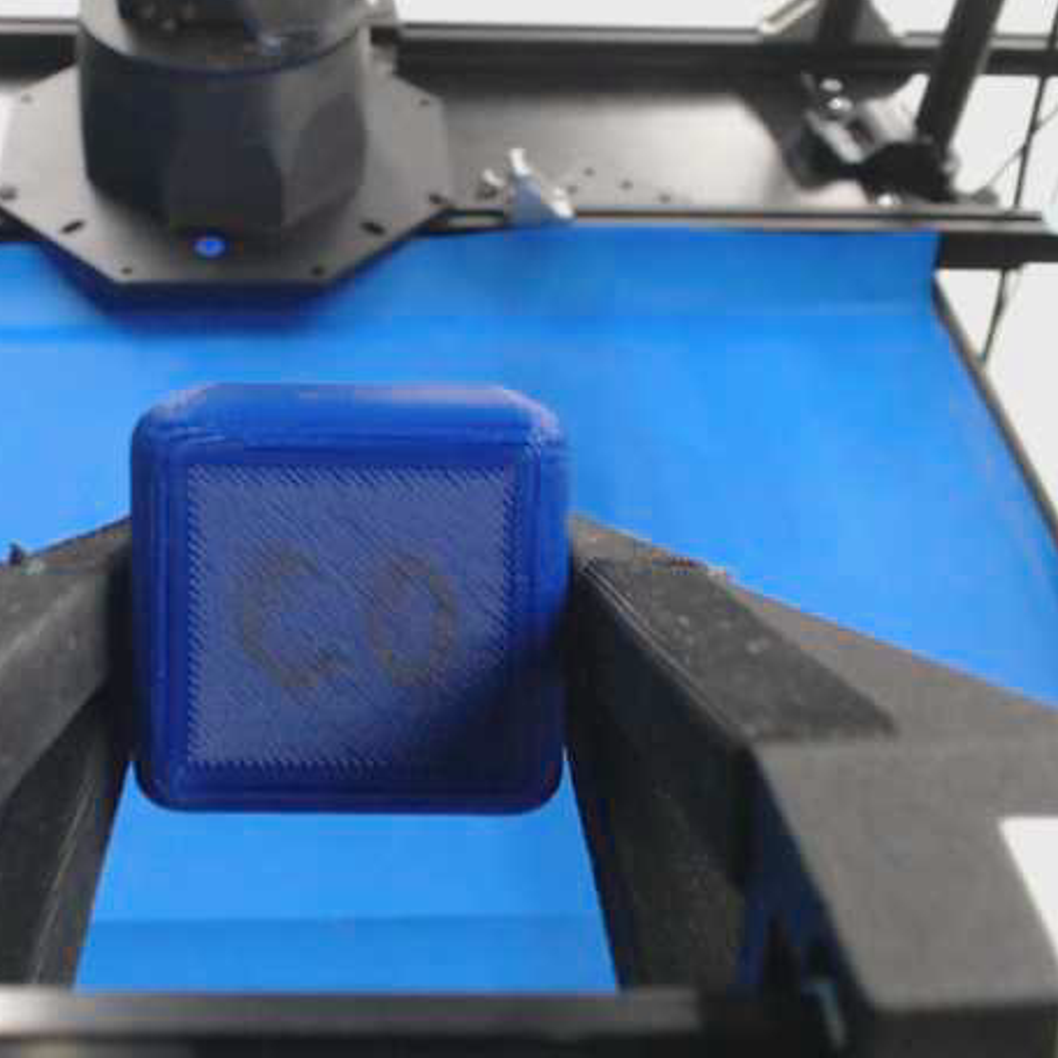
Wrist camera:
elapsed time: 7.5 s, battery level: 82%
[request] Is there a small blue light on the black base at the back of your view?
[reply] Yes, there is a small blue light on the front of the black base.
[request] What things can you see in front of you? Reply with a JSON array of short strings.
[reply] ["blue cube with rounded edges", "black gripper fingers", "blue mat", "black robot base", "black metal frame"]
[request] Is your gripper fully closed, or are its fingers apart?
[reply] My gripper is partly open, with its fingers apart on either side of an object.
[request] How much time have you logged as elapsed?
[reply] The elapsed time is 7.5 s.
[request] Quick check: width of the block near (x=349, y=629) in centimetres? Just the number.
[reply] 4.1
